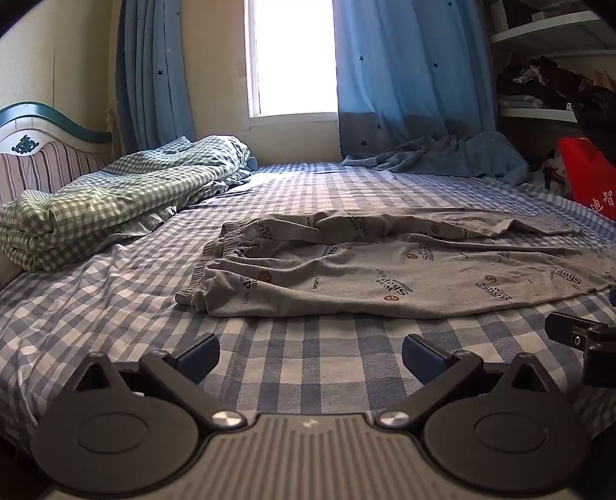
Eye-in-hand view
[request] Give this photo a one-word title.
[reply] Bedroom
[request] I need to know which is nearer the camera, pixel (382, 177) or the bed at (116, 292). Answer in JSON.
[reply] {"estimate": "bed at (116, 292)"}
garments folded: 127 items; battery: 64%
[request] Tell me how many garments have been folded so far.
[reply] 127 items have been folded so far.
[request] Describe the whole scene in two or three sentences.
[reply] A bed covered in a blue-grey and white checked sheet fills most of the view, with a grey printed garment spread across it and a green checked quilt bundled on the left. Behind it, blue curtains hang on either side of a bright window, and shelves holding folded items stand on the right. The two dark fingers of a gripper are visible along the bottom edge.
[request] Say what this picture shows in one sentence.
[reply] A gripper faces a bed with a checked sheet, on which a grey printed garment is laid out beside a bundled green checked quilt.
[request] Tell me the distance between pixel (382, 177) and the bundled green checked quilt at (96, 204). Report lengths in centimeters. Answer in JSON.
[reply] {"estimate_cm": 94.2}
